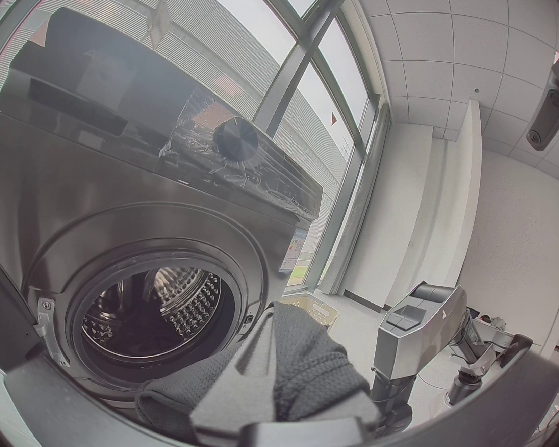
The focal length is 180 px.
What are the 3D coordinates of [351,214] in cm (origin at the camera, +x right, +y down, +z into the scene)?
(90.5, -11.4, 212.6)

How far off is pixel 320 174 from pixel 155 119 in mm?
1629

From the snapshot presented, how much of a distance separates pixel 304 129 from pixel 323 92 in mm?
476

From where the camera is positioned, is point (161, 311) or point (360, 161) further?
point (360, 161)

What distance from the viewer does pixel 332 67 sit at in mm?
1214

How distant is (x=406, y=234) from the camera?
2.021m

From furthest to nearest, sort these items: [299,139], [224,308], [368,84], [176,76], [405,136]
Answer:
[405,136], [368,84], [299,139], [224,308], [176,76]

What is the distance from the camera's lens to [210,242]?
0.846ft

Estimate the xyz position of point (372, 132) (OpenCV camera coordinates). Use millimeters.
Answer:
(1308, -1279, 2119)

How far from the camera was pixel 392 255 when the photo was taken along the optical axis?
6.804ft

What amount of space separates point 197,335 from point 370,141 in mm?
2686

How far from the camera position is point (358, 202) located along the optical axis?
211.4 centimetres

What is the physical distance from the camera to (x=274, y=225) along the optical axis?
1.127 feet

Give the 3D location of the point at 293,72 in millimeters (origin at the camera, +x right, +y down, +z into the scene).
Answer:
(82, -935, 868)

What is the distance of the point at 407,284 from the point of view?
2029 millimetres

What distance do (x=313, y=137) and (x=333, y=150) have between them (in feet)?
1.368

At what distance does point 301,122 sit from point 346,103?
0.760 meters

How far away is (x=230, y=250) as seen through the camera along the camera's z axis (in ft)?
0.954

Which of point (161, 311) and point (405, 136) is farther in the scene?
point (405, 136)

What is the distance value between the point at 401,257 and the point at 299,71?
234.4 centimetres

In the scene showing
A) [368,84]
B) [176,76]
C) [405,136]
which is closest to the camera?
[176,76]

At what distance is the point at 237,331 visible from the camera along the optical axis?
1.237 feet

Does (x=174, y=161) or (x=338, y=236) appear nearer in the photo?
(x=174, y=161)
